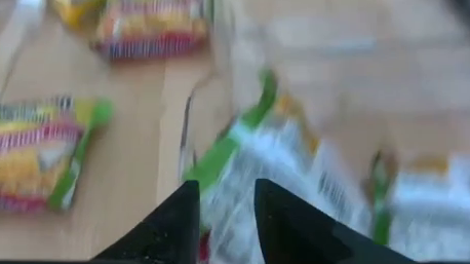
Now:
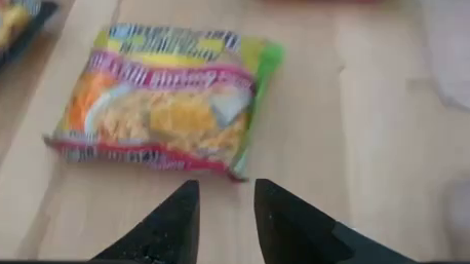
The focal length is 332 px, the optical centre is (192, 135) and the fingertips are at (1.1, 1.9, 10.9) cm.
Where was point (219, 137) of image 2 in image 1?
[40, 180]
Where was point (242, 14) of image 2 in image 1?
[94, 80]
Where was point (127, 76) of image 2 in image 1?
out of view
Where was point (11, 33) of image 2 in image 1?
out of view
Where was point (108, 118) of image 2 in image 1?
out of view
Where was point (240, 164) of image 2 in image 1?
[66, 199]
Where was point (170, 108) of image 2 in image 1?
[5, 163]
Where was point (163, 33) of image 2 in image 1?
[13, 106]
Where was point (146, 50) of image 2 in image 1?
out of view
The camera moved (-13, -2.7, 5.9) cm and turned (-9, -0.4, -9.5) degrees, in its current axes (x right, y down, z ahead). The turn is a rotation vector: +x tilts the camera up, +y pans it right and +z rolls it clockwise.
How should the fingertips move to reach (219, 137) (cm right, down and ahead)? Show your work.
In image 1: (40, 180)
Lens distortion: small
Corrected for the turn = (40, 180) rotated by (9, 0.4, 9.5) degrees = (42, 102)
Parallax in x = 42 - 219 = -177 px
Pixels from centre = 42 - 192 = -150 px
Depth = (focal length × move right - pixels from centre × move ahead) / parallax = (332 × (-13) - (-150) × 5.9) / (-177) = (-4316 - (-885)) / (-177) = -3431 / (-177) = 19.4 cm
Right of the camera = (x - centre x) × depth / focal length = (219 - 192) × 19.4 / 332 = 1.6 cm
Down from the camera = (y - centre y) × depth / focal length = (137 - 135) × 19.4 / 332 = 0.1 cm
Offset = (right, down, depth) - fingertips = (1.6, 0.1, 19.4) - (1.1, 1.9, 10.9) = (0.5, -1.8, 8.5) cm
If I closed now, would that point be between the fingertips? no
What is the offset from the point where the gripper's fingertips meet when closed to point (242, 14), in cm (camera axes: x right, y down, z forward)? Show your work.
In image 1: (94, 80)
Lens distortion: small
Corrected for the turn = (94, 80) rotated by (9, 0.4, 9.5) degrees = (108, 9)
Parallax in x = 108 - 242 = -134 px
Pixels from centre = 108 - 192 = -84 px
Depth = (focal length × move right - pixels from centre × move ahead) / parallax = (332 × (-13) - (-84) × 5.9) / (-134) = (-4316 - (-495.6)) / (-134) = -3820.4 / (-134) = 28.5 cm
Right of the camera = (x - centre x) × depth / focal length = (242 - 192) × 28.5 / 332 = 4.3 cm
Down from the camera = (y - centre y) × depth / focal length = (14 - 135) × 28.5 / 332 = -10.4 cm
Offset = (right, down, depth) - fingertips = (4.3, -10.4, 28.5) - (1.1, 1.9, 10.9) = (3.2, -12.3, 17.6) cm
If I closed now, would that point be between the fingertips? no
